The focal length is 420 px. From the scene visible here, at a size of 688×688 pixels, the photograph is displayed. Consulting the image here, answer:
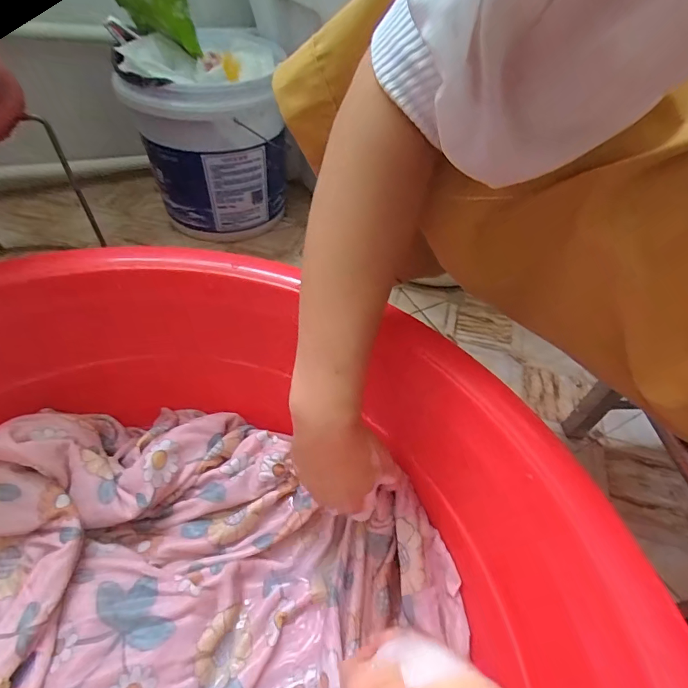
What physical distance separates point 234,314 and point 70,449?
7.77 inches

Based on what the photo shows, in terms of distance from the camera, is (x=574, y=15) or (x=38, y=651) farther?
(x=38, y=651)

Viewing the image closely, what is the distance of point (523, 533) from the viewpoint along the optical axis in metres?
0.294

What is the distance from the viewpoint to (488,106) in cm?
21.2

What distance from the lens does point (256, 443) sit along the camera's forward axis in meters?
0.442

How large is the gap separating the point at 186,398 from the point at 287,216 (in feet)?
1.479

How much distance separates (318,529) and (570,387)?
414 millimetres

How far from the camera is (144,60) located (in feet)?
1.765

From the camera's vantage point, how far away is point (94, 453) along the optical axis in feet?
1.329

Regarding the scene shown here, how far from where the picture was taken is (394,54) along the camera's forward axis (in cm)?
22.5

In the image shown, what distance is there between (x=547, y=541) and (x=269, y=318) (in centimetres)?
28.7

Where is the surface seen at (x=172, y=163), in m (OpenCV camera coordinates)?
(-0.263, -0.276, 0.641)

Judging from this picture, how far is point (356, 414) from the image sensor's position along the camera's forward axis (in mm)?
293

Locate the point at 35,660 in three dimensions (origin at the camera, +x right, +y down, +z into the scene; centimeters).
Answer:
(-24.4, 25.1, 33.2)

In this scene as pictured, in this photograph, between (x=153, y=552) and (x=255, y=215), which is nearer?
(x=153, y=552)

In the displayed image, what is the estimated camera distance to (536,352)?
0.642 meters

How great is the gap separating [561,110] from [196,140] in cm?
52.7

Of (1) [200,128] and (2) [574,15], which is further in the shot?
(1) [200,128]

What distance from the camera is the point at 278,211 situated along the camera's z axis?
0.774 meters

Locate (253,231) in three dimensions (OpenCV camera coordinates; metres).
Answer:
(-0.164, -0.204, 0.759)

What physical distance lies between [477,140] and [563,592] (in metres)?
0.279

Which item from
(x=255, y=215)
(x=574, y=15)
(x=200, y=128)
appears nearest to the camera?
(x=574, y=15)

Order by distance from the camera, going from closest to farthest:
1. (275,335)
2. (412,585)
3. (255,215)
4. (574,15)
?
(574,15)
(412,585)
(275,335)
(255,215)
